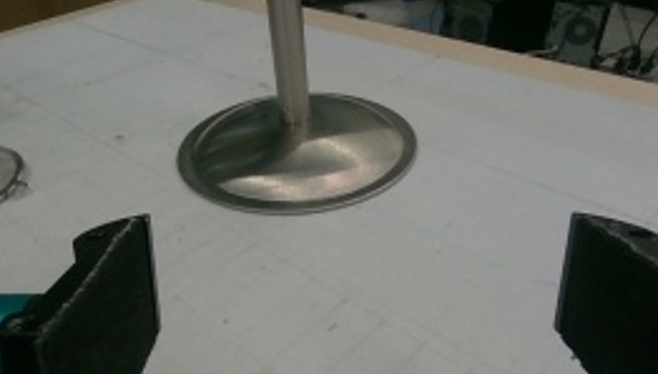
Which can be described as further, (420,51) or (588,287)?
(420,51)

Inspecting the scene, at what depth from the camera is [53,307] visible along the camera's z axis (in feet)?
0.213

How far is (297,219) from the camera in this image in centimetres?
27.5

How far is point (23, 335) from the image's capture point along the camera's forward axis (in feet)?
0.193

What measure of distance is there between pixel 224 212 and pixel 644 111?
271 mm

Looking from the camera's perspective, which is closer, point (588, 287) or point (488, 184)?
point (588, 287)

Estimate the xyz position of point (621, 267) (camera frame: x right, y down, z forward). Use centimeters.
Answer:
(4.8, 1.3, 9.1)

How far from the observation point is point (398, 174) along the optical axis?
11.85 inches

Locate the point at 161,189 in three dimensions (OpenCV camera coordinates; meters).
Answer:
(-0.095, 0.002, 0.305)

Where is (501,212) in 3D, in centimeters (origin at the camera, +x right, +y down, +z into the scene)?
(8.5, 1.3, 27.4)

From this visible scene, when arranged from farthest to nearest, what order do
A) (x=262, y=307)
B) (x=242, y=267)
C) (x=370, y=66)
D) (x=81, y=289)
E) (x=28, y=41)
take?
1. (x=28, y=41)
2. (x=370, y=66)
3. (x=242, y=267)
4. (x=262, y=307)
5. (x=81, y=289)

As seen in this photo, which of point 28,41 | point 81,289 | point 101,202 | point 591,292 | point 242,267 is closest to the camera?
point 81,289

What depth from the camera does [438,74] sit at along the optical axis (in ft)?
1.395

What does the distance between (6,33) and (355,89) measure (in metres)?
0.424

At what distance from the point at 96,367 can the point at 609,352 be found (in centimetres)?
8.4

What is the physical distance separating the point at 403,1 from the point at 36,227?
9.593 ft

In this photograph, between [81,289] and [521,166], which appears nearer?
[81,289]

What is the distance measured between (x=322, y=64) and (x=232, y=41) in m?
0.109

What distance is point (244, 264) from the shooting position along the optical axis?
0.248 metres

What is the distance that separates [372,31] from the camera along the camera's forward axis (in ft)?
1.827

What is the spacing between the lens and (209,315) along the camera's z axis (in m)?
0.221

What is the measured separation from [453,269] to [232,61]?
0.307 meters

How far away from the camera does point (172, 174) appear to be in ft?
1.047
